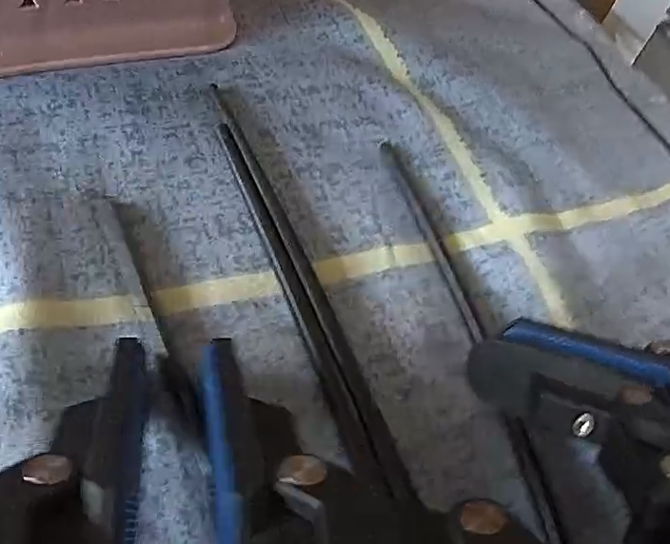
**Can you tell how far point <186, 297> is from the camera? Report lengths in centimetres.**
I'd say 13.8 centimetres.

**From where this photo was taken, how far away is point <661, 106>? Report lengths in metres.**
Somewhere near 0.310 metres.

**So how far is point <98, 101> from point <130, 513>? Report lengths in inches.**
I'd say 5.0 inches.

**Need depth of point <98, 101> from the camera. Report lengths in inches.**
6.3 inches.

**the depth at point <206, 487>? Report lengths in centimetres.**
11.7 centimetres.

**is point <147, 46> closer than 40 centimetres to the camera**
yes

